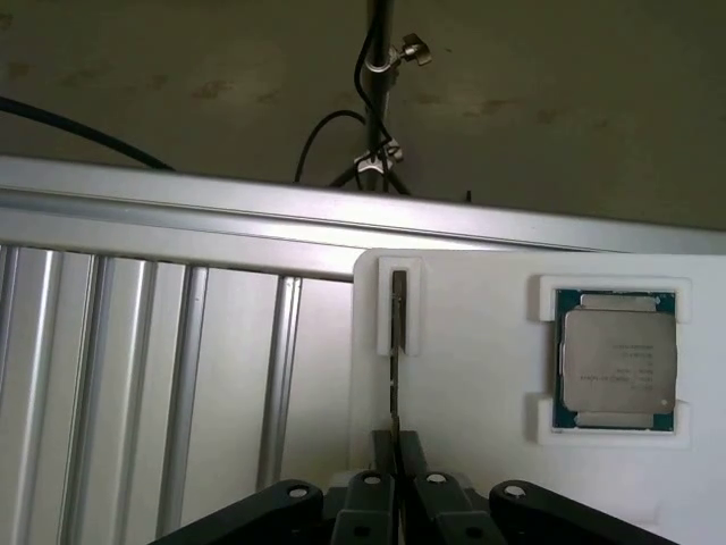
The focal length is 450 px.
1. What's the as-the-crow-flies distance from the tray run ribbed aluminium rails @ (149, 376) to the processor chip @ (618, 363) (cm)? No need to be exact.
19 centimeters or so.
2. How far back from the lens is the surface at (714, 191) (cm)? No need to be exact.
It's roughly 107 centimeters from the lens.
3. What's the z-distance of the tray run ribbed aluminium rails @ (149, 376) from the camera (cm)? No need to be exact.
About 19 centimeters.
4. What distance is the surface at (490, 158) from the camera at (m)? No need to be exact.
I'd estimate 1.07 meters.
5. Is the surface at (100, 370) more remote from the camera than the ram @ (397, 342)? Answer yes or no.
Yes.
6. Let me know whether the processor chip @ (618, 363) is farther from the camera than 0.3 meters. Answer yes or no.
No.
